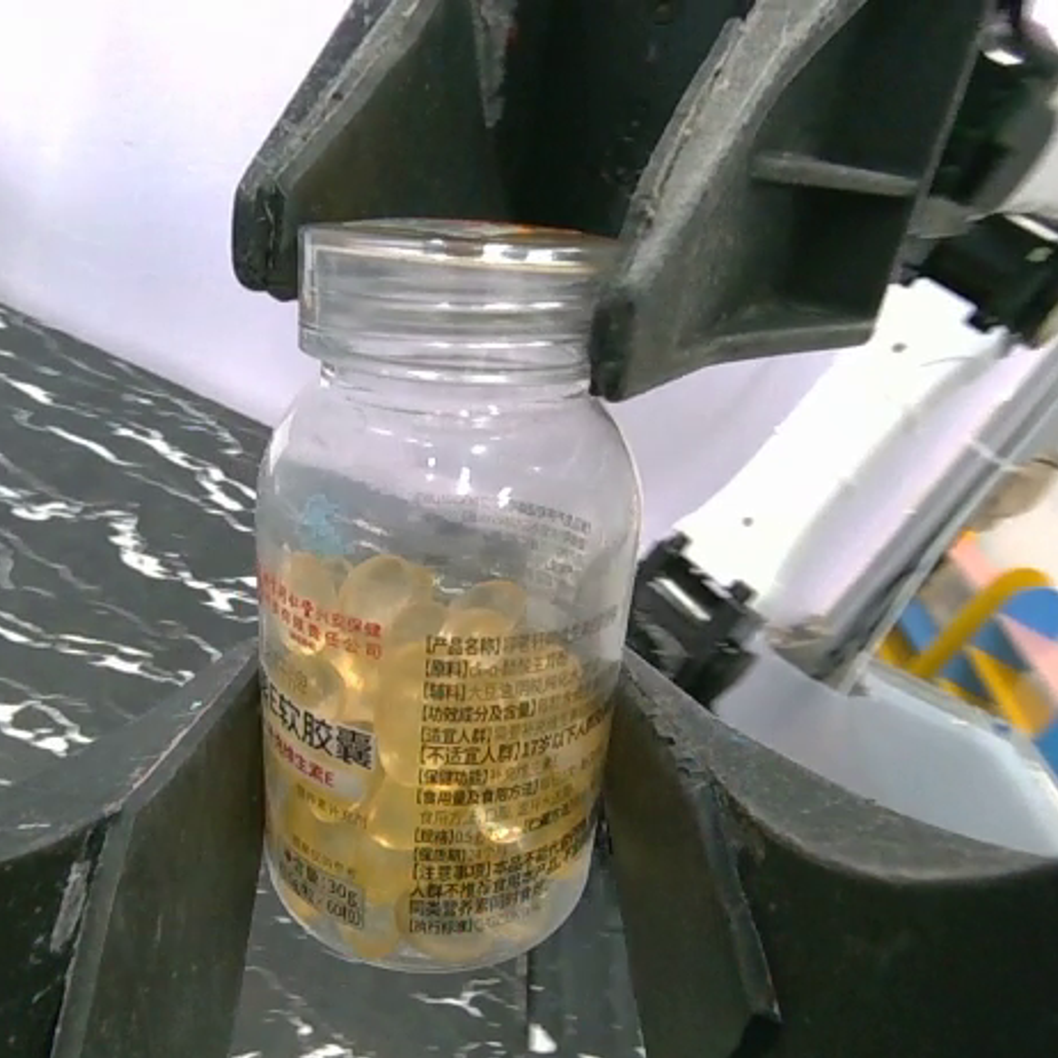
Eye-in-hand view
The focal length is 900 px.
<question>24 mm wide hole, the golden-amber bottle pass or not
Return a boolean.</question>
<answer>False</answer>
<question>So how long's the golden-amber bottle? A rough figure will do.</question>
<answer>Approx. 91 mm</answer>
